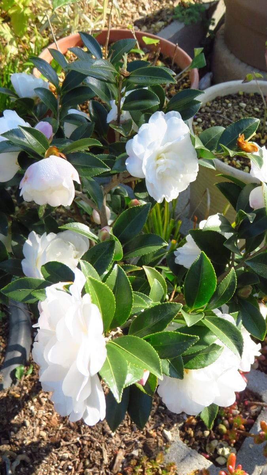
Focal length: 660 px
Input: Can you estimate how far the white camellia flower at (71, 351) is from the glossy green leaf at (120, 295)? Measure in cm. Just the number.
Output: 6.6
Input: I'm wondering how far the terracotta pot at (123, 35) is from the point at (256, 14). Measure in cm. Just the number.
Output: 23.0
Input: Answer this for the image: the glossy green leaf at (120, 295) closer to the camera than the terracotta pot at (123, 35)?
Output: Yep.
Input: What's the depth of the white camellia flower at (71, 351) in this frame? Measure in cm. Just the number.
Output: 42.4
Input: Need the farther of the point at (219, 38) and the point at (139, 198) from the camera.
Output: point at (219, 38)
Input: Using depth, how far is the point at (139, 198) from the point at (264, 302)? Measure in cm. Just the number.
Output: 15.6
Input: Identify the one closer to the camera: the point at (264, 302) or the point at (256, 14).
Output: point at (264, 302)
